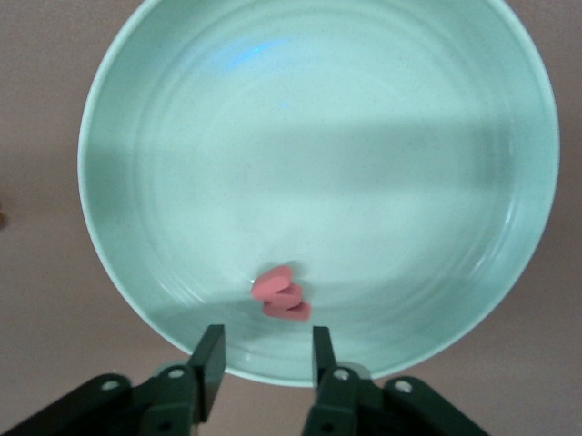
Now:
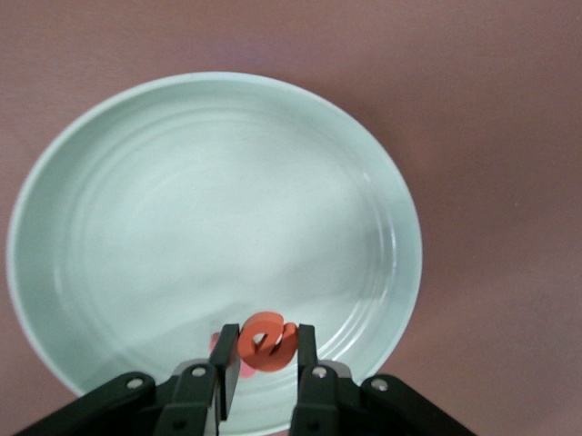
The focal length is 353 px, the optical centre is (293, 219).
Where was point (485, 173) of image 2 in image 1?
out of view
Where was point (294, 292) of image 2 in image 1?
[363, 249]
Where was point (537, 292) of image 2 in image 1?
out of view
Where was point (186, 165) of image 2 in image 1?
[325, 59]
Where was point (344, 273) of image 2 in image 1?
[424, 251]
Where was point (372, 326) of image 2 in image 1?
[426, 317]
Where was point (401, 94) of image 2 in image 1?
out of view
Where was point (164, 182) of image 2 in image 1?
[292, 67]
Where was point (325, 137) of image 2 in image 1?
[493, 92]
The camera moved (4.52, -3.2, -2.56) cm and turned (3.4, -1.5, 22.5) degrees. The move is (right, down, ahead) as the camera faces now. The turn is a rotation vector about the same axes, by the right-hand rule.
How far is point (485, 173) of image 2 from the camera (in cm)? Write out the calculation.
Match in image 1: out of view, so can't triangulate
Depth ≈ 19.9 cm
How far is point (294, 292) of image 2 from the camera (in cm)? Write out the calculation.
Match in image 1: (363, 249)
Lens distortion: small
With the camera's turn undone = (363, 249) rotated by (-3.4, 1.5, -22.5) degrees = (383, 239)
Shift in x = 383 - 294 = 89 px
Pixels from centre = 383 - 293 = 90 px
Depth = (focal length * move right - pixels from centre * move ahead) / shift = (353 * 4.52 - 90 * (-2.56)) / 89 = (1595.56 - (-230.4)) / 89 = 1825.96 / 89 = 20.5 cm
